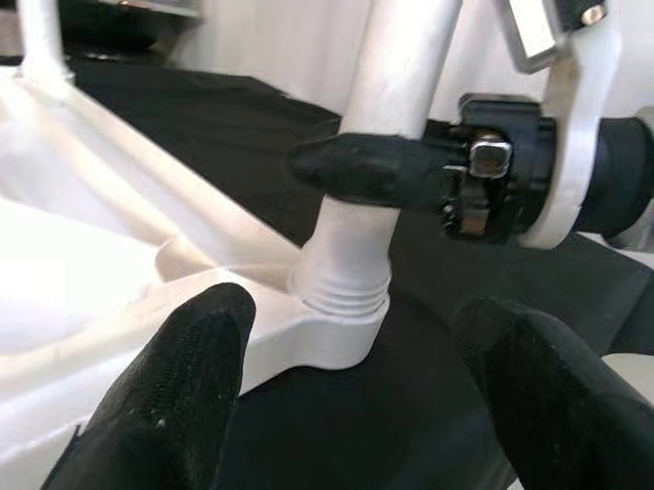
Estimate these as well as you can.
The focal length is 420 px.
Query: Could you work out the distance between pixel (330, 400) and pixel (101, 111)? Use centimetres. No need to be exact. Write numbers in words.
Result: forty-two centimetres
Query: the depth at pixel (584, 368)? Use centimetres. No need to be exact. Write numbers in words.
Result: seven centimetres
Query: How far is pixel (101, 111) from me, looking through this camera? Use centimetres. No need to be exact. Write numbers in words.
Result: forty-seven centimetres
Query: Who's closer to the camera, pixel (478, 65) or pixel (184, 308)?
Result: pixel (184, 308)
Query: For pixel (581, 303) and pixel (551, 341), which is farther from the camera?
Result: pixel (581, 303)
